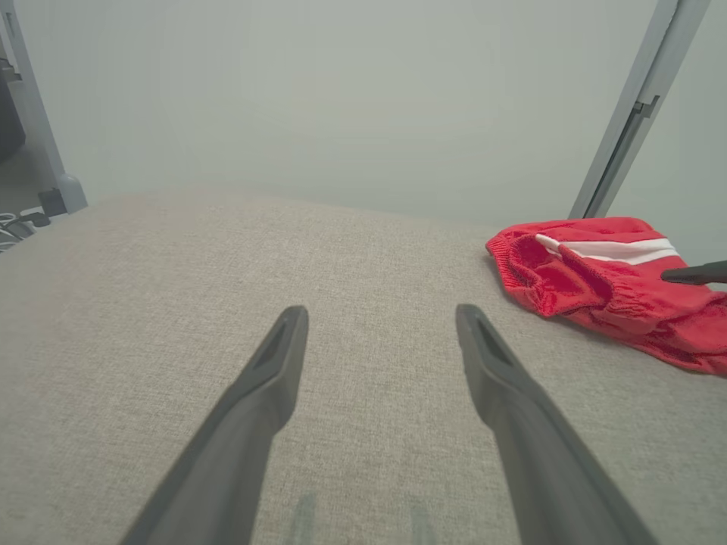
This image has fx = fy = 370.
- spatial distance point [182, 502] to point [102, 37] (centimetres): 76.7
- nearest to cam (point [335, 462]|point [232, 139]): point [335, 462]
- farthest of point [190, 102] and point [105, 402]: point [190, 102]
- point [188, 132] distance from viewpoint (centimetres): 66.3
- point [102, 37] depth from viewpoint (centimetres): 59.4
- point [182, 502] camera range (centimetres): 5.4
